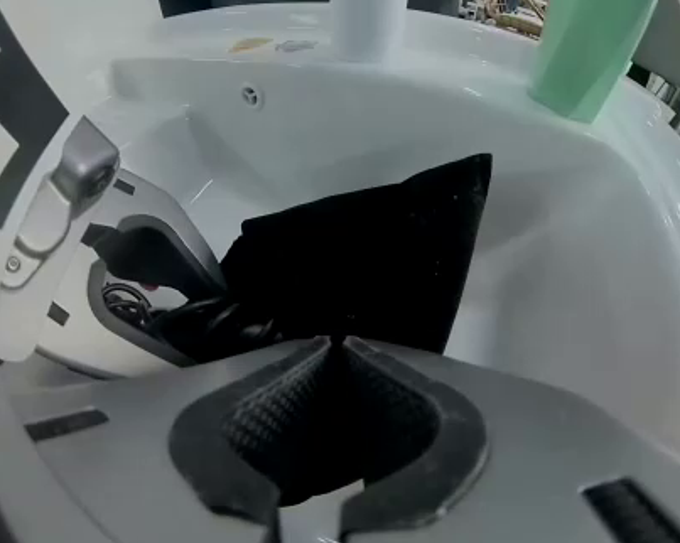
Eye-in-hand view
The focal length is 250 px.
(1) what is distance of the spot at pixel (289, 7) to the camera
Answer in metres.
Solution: 0.165 metres
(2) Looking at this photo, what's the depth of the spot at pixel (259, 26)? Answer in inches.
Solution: 7.2 inches
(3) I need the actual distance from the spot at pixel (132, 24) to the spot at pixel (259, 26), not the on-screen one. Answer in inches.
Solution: 11.8 inches
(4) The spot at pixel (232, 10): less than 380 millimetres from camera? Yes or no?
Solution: yes
